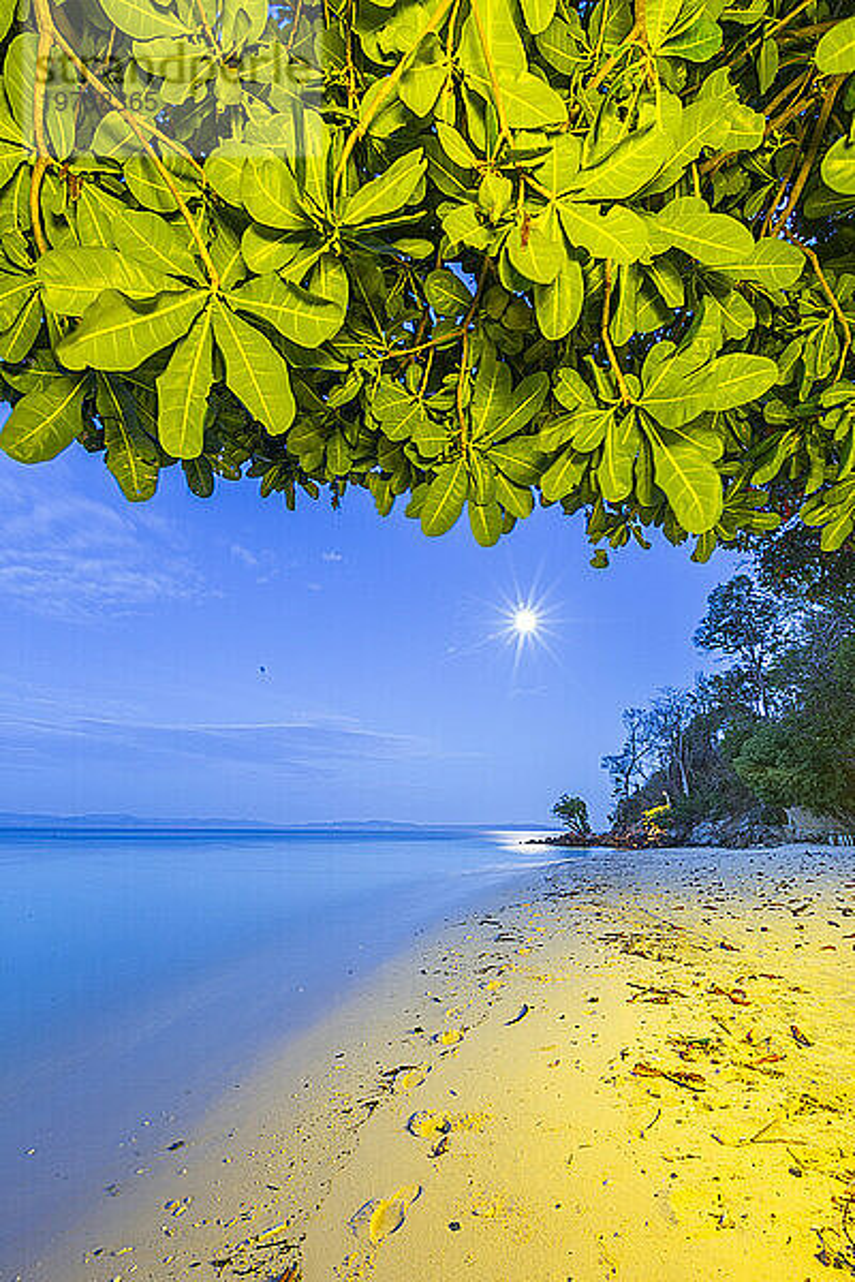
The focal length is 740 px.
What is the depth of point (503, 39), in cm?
76.7
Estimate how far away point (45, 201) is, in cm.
88.1
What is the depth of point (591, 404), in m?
1.072
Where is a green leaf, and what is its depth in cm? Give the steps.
Pixel: (187, 392)
Endpoints: (176, 458), (206, 308)
Span in pixels = √((206 - 176)² + (458 - 308)²) = 153 px
Real span ≈ 18.0 cm
Distance = focal length × real span / span in pixels = 740 × 18.0 / 153 = 87.1 cm
